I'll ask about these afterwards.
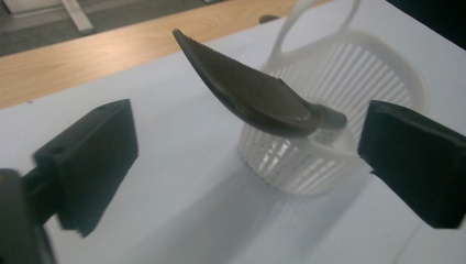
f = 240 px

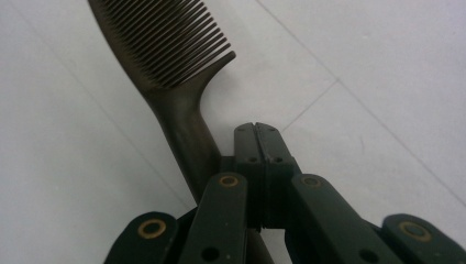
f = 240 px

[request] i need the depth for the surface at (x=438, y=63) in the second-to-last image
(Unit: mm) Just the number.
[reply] 374
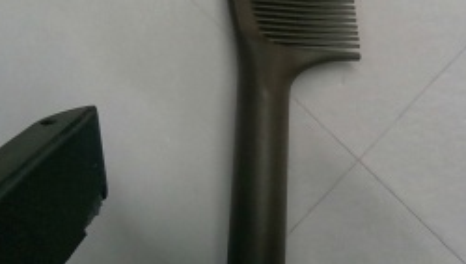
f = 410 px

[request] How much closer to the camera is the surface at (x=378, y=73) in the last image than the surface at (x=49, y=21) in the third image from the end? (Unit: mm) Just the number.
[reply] 1135
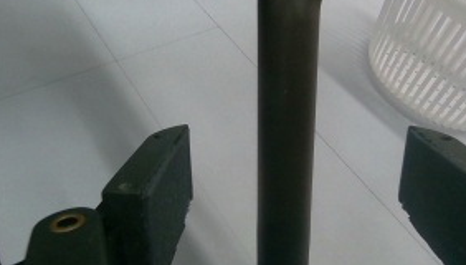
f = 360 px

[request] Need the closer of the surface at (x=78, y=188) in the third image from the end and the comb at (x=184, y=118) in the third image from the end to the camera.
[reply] comb at (x=184, y=118) in the third image from the end
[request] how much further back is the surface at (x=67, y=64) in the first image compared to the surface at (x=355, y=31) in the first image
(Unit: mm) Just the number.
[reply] 77
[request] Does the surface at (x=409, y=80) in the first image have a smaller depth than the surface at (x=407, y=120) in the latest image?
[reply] Yes
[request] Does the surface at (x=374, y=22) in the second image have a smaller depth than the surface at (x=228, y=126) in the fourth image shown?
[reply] Yes
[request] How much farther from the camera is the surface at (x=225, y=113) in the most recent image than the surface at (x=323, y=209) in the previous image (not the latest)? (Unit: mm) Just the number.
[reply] 115
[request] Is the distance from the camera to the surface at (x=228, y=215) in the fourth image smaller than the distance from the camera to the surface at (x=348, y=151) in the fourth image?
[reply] Yes
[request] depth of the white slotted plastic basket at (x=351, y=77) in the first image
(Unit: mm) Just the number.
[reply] 230
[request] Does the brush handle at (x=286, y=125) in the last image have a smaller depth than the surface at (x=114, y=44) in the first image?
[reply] Yes
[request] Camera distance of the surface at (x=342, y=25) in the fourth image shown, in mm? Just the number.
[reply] 334
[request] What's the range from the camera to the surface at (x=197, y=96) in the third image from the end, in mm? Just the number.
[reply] 91
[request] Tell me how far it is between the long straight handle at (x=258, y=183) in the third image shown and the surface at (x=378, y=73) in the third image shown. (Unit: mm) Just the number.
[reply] 64
